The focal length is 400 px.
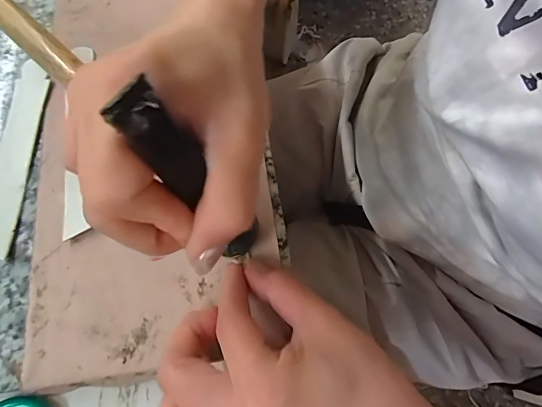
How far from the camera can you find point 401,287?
35.4 cm

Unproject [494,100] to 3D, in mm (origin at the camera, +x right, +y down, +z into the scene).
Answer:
(119, -55, 216)

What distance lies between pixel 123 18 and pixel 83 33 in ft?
0.106

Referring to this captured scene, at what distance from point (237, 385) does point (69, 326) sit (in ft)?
0.370

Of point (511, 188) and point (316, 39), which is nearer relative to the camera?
point (511, 188)

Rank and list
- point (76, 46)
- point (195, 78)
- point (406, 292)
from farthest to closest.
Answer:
point (406, 292)
point (76, 46)
point (195, 78)

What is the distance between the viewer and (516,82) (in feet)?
0.676

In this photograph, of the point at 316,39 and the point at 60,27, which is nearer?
the point at 60,27

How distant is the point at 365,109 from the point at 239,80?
0.804 ft

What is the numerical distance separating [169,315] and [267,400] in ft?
0.296

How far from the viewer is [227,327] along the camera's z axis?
19.5 cm

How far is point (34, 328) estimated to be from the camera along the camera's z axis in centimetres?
22.6

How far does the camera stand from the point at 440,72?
234 mm

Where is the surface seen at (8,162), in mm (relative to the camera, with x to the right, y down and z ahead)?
(-173, -27, 259)

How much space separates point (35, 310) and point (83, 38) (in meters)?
0.198

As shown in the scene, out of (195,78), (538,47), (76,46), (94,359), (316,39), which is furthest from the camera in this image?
(316,39)

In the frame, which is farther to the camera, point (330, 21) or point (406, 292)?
point (330, 21)

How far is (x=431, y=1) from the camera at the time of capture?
1.330 meters

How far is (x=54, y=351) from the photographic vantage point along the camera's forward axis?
0.223 m

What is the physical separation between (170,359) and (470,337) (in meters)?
0.250

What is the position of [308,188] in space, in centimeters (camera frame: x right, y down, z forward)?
(3.8, -1.7, 41.8)

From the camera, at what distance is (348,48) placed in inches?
16.57

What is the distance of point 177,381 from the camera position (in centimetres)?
18.9
